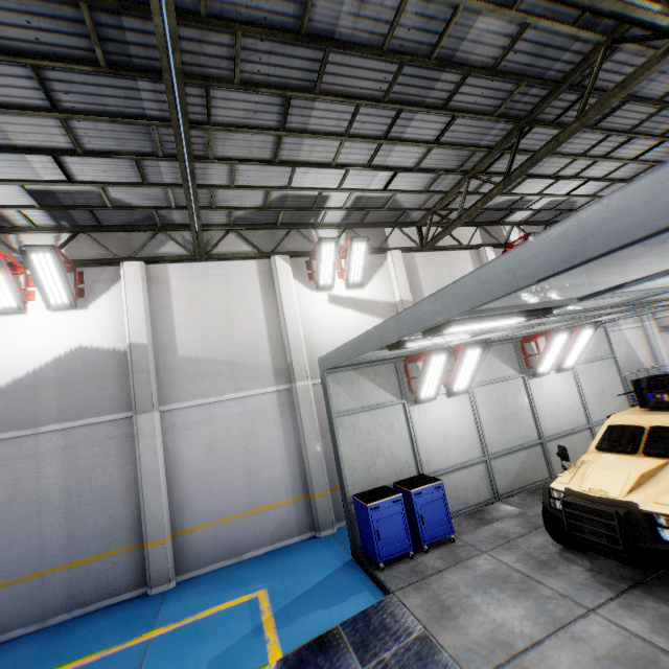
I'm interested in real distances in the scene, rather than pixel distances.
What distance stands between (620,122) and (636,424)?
26.7ft

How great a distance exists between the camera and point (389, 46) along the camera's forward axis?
223 inches

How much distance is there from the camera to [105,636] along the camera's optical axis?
6324 millimetres

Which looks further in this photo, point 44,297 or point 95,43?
point 44,297

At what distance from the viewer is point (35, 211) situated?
316 inches

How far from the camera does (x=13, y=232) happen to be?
8.37 meters

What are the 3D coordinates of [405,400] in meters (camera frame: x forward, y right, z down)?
(8.34, 1.76, 1.65)

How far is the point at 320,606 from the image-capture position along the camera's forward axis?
598 cm

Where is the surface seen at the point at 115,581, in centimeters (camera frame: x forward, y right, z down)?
(754, -494, 557)

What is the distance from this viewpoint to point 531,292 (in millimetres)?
3129

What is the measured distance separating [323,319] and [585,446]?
8.66m

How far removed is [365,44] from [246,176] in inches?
152

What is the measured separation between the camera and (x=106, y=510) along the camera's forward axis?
7.76m

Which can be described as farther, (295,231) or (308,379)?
(295,231)

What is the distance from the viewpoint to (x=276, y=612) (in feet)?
19.9

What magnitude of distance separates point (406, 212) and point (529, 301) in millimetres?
8569

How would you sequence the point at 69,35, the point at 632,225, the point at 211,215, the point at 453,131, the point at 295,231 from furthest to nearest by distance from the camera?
the point at 295,231 > the point at 211,215 > the point at 453,131 > the point at 69,35 > the point at 632,225

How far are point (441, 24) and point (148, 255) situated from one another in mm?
8405

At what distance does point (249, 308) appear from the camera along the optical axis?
979 centimetres

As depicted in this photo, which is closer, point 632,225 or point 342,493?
point 632,225

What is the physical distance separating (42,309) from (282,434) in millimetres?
6747

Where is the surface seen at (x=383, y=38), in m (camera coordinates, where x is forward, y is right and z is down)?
(5.51, 0.80, -4.88)

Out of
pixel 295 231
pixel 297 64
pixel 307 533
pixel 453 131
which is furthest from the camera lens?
pixel 295 231
